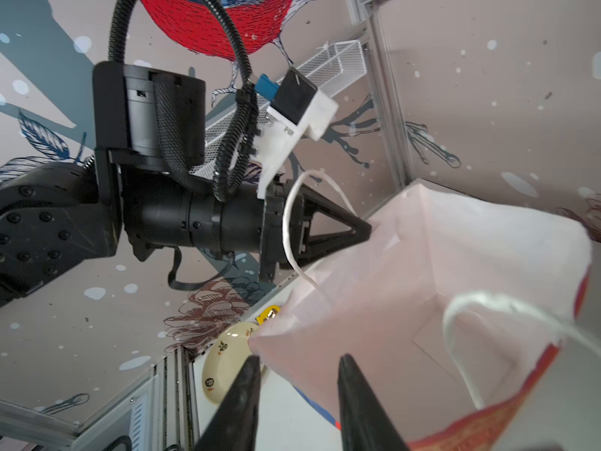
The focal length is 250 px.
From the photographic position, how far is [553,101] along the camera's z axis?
35.9cm

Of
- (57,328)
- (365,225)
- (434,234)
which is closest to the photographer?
(365,225)

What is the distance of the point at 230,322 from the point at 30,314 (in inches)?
15.35

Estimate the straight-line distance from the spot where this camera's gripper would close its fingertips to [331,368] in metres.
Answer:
0.217

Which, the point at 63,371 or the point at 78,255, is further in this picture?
the point at 63,371

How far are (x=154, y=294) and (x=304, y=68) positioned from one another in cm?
54.5

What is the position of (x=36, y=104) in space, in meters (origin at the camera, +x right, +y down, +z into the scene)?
(-0.398, -0.171, 0.377)

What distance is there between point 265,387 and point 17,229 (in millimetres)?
442

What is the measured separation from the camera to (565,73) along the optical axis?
0.331 metres

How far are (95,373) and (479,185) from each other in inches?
36.84

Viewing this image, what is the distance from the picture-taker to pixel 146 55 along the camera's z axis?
40.7 centimetres

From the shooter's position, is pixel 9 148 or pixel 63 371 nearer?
pixel 9 148

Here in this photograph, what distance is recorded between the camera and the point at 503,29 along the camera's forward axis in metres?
0.358

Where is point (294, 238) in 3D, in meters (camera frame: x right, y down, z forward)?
(-0.004, 0.010, 0.195)

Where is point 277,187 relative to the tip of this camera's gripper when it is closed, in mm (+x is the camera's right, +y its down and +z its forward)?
(-17, -77, 107)

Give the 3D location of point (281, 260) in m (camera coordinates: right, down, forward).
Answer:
(-0.014, 0.024, 0.189)

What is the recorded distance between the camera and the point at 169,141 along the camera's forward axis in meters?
0.168

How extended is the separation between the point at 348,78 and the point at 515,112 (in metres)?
0.277

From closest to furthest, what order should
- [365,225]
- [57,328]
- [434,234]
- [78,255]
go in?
[78,255], [365,225], [434,234], [57,328]

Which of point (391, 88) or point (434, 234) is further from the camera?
point (391, 88)

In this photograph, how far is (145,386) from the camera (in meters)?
0.601

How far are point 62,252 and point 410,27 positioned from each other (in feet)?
1.946

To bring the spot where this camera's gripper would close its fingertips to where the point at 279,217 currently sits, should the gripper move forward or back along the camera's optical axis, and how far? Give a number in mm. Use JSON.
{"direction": "forward", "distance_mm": 84}

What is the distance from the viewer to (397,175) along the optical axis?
2.355ft

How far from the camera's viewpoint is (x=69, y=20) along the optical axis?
0.357 m

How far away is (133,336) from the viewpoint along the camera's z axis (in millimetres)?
580

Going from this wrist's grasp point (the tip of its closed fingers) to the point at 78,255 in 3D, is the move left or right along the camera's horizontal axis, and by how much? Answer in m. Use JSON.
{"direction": "left", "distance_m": 0.141}
